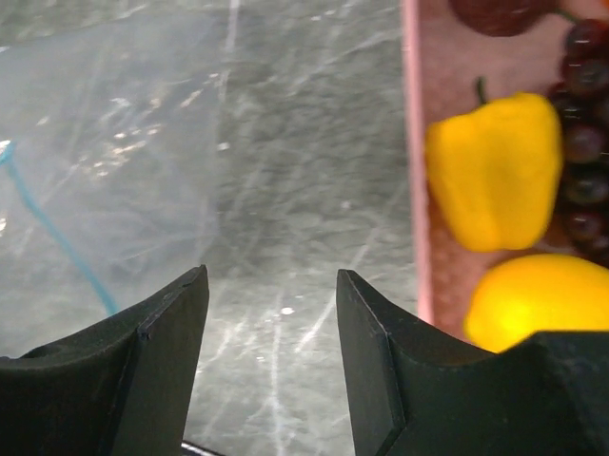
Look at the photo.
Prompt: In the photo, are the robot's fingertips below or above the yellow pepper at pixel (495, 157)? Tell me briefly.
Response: The robot's fingertips appear below the yellow pepper at pixel (495, 157) in the photo.

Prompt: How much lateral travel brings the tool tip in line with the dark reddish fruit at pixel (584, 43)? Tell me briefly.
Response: Approximately 164 millimetres right.

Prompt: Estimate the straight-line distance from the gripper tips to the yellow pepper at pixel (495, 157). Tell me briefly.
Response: Around 148 millimetres to the yellow pepper at pixel (495, 157).

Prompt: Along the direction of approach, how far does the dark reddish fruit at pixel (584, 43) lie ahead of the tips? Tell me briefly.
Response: Approx. 134 millimetres.

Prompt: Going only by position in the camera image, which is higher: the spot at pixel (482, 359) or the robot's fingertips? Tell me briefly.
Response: In the camera image, the robot's fingertips appear higher than the spot at pixel (482, 359).

